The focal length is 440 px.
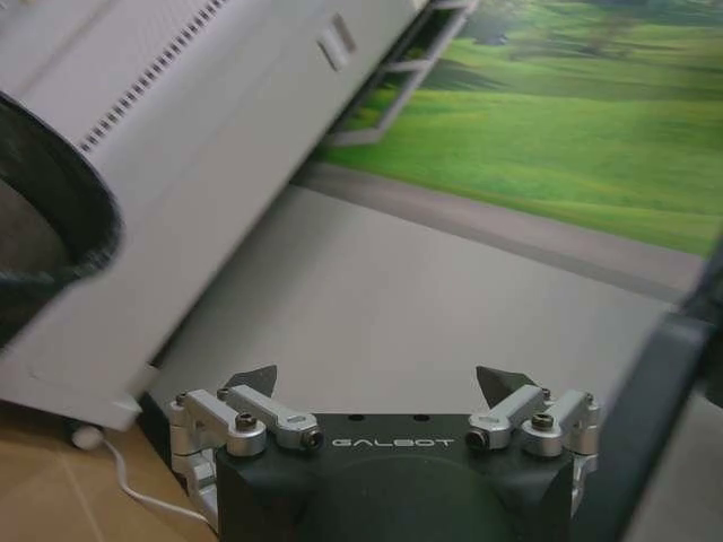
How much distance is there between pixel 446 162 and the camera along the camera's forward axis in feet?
3.140

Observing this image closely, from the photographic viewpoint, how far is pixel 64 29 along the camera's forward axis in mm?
576

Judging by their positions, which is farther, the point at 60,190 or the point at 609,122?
the point at 609,122

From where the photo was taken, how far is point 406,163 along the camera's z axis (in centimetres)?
101.5

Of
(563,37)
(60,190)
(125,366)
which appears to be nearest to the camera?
(60,190)

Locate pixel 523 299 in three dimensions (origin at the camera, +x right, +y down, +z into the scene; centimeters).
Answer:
(27.4, 4.0, 72.4)

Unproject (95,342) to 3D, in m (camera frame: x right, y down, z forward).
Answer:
(-0.404, 0.104, 0.681)

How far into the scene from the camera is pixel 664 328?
398 millimetres

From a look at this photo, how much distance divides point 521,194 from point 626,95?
10.87 inches

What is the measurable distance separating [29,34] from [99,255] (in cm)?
43.5

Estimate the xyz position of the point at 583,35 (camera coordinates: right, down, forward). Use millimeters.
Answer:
(497, -526, 958)

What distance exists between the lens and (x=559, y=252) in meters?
0.734

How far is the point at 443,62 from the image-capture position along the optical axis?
1141mm

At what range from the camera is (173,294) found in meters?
0.747

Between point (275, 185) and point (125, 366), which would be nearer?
point (125, 366)

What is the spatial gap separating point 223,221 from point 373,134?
1.710ft

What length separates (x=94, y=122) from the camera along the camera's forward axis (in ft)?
2.018

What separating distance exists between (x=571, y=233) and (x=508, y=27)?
647 mm

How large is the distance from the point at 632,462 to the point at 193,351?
916 mm

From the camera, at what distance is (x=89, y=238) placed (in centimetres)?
38.7

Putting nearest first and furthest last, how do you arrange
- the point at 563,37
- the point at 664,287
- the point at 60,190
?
the point at 60,190 → the point at 664,287 → the point at 563,37

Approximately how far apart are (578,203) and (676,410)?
486mm

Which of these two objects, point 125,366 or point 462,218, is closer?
point 125,366
